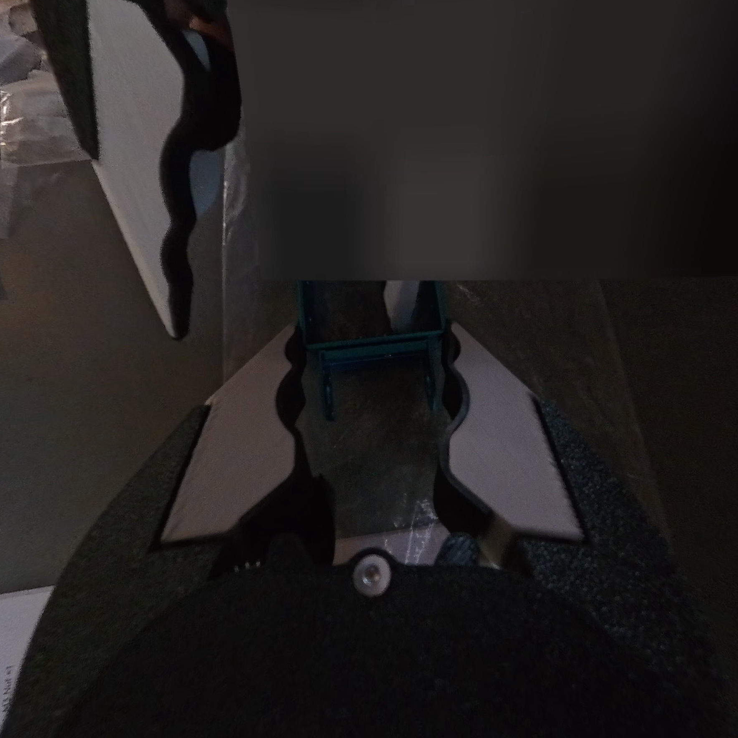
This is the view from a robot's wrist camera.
Input: How far apart are pixel column 725, row 545 and pixel column 696, row 485 in real space, point to point?
Output: Pixel column 725, row 545 and pixel column 696, row 485 sit about 23 mm from each other.
Input: Of pixel column 696, row 485 and pixel column 455, row 385, which lies nearer to the camera?
Output: Looking at pixel column 696, row 485 and pixel column 455, row 385, what sits nearer the lens is pixel column 455, row 385.
Input: Need depth of pixel column 204, row 148 from the camera.
Output: Looking through the camera, pixel column 204, row 148 is about 121 mm away.
Input: What's the depth to pixel column 725, row 545?
Output: In this image, the depth of pixel column 725, row 545 is roughly 132 mm.
Input: At what distance from the camera does pixel column 687, row 376 appear?
Output: Looking through the camera, pixel column 687, row 376 is about 146 mm away.
